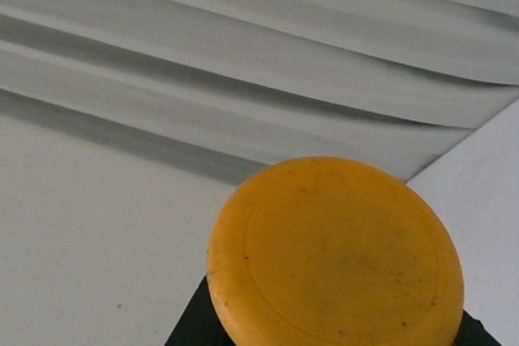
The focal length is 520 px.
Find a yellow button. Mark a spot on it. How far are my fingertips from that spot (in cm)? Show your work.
Where the fingertips would meet: at (287, 262), depth ≈ 10.0 cm
Yellow button: at (334, 272), depth ≈ 6.9 cm
Ahead = object depth - fingertip depth = 6.9 - 10.0 = -3.1 cm
Right of the fingertips ≈ 0.4 cm
Down from the fingertips ≈ -0.6 cm
Distance = sqrt(ahead^2 + right^2 + down^2) = sqrt((-3.1)^2 + 0.4^2 + (-0.6)^2) = 3.2 cm
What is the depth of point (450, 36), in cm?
50.9
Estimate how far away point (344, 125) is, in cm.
72.2
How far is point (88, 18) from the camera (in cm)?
59.3
